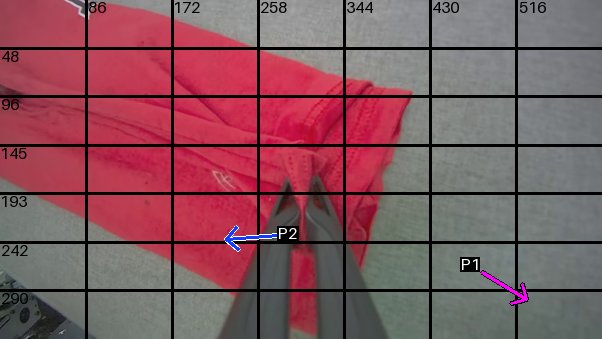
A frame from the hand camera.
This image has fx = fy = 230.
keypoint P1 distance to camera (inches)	3.9
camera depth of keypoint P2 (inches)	5.0
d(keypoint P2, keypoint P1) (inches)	5.9
